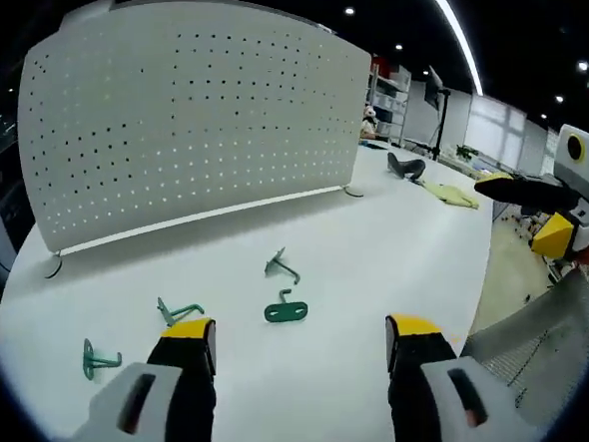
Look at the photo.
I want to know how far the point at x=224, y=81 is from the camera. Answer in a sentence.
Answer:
The point at x=224, y=81 lies at roughly 10.1 inches from the camera.
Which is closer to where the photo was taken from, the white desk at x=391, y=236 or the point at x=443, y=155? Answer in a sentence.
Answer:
Weighing the white desk at x=391, y=236 against the point at x=443, y=155 for camera distance, the nearer is the white desk at x=391, y=236.
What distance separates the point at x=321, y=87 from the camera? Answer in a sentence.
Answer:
The z-distance from the camera to the point at x=321, y=87 is 14.0 inches.
